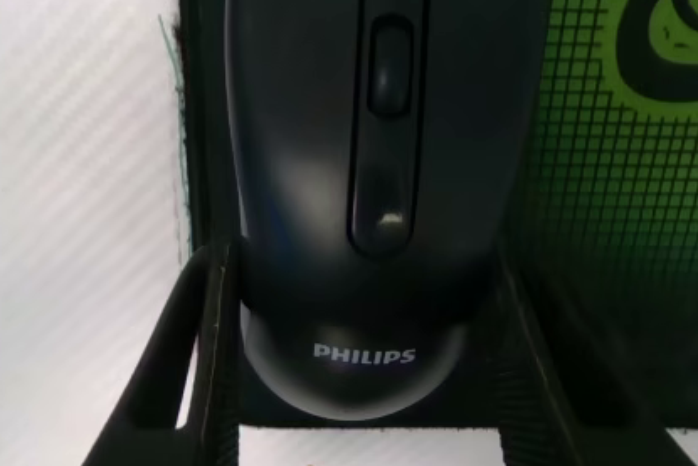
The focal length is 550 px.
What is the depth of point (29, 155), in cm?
14.1
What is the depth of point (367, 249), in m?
0.10
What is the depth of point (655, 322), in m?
0.16
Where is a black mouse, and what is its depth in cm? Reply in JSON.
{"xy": [386, 63], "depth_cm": 8.8}
